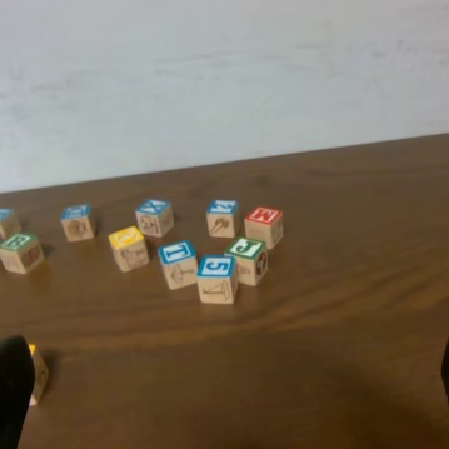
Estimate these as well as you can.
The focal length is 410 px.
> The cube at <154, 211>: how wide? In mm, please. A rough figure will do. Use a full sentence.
Side to side, the width of the cube at <154, 211> is about 40mm.
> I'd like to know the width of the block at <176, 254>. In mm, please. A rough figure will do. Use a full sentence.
From the image, the width of the block at <176, 254> is estimated at 30mm.
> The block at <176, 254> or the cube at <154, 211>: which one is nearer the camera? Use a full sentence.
Looking at the block at <176, 254> and the cube at <154, 211>, what sits nearer the lens is the block.
